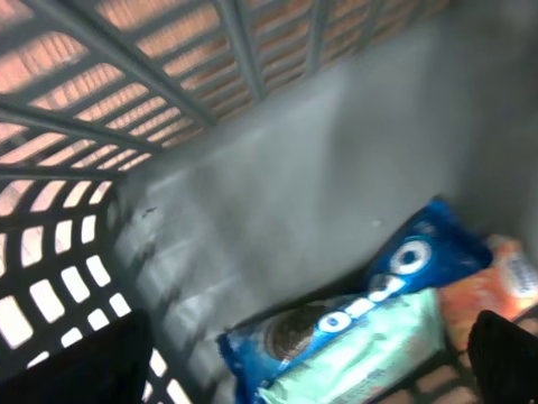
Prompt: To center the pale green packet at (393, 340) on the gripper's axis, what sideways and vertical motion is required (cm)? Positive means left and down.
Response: -5.5, 10.9

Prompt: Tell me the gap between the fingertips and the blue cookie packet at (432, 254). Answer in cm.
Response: 16.1

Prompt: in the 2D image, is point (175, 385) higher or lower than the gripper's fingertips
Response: lower

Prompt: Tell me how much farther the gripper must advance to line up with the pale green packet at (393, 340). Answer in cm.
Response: 9.9

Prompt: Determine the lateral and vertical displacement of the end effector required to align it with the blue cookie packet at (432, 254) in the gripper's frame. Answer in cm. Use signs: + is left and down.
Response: -8.0, 6.1

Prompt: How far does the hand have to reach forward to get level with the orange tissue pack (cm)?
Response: 12.8

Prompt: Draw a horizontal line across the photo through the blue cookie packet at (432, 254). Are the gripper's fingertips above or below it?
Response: below

